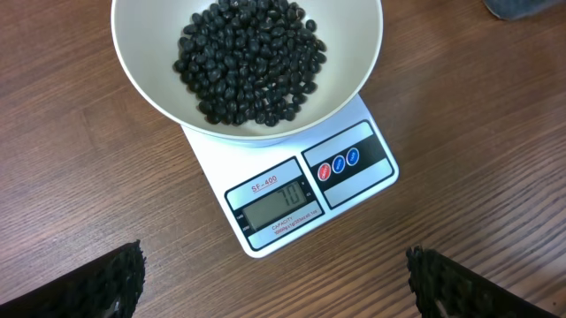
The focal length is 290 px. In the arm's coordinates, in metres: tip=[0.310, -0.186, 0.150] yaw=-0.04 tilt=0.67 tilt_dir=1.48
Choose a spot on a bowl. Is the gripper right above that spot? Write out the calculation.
Bowl: at (150, 21)
Going straight down, the gripper lands at: (275, 236)
Error right in the image ≈ -0.092 m
Error up in the image ≈ 0.151 m
Image right, in the arm's axes = (cos(yaw), sin(yaw)) = (cos(-0.04), sin(-0.04)) = (0.999, -0.040)
Image up, in the arm's axes = (-sin(yaw), cos(yaw)) = (0.040, 0.999)
Move = error right · image right + error up · image up = -0.092 · (0.999, -0.040) + 0.151 · (0.040, 0.999) = (-0.086, 0.155) m
Target = tip + move = (0.310, -0.186) + (-0.086, 0.155) = (0.224, -0.031) m
Length of the move = √((-0.086)² + 0.155²) = 0.177 m
Lined up (within 0.02 m)? 0.177 ≥ 0.02, so no
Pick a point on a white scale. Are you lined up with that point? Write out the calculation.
White scale: at (289, 184)
Going straight down, the gripper lands at: (275, 236)
Error right in the image ≈ 0.011 m
Error up in the image ≈ 0.043 m
Image right, in the arm's axes = (cos(yaw), sin(yaw)) = (cos(-0.04), sin(-0.04)) = (0.999, -0.040)
Image up, in the arm's axes = (-sin(yaw), cos(yaw)) = (0.040, 0.999)
Move = error right · image right + error up · image up = 0.011 · (0.999, -0.040) + 0.043 · (0.040, 0.999) = (0.013, 0.043) m
Target = tip + move = (0.310, -0.186) + (0.013, 0.043) = (0.323, -0.143) m
Length of the move = √(0.013² + 0.043²) = 0.045 m
Lined up (within 0.02 m)? 0.045 ≥ 0.02, so no
